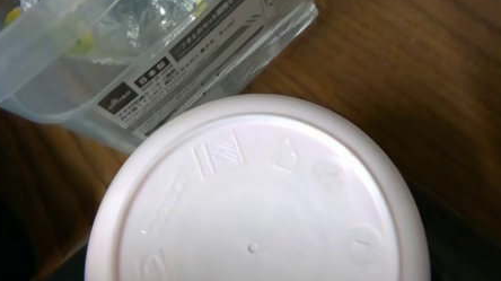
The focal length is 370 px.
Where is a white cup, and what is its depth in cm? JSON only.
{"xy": [256, 218], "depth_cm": 6.8}
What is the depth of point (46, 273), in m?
0.15
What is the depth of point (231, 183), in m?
0.07
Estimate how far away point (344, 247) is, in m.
0.06
